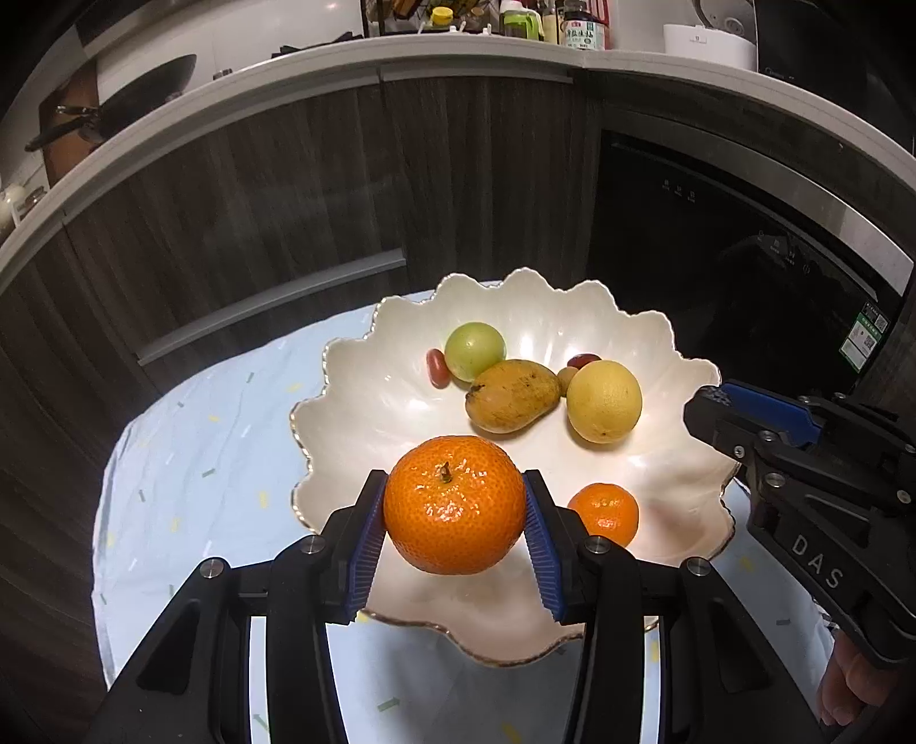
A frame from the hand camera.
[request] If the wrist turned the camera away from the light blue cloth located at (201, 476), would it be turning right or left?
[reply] Right
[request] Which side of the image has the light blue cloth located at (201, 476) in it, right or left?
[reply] Left
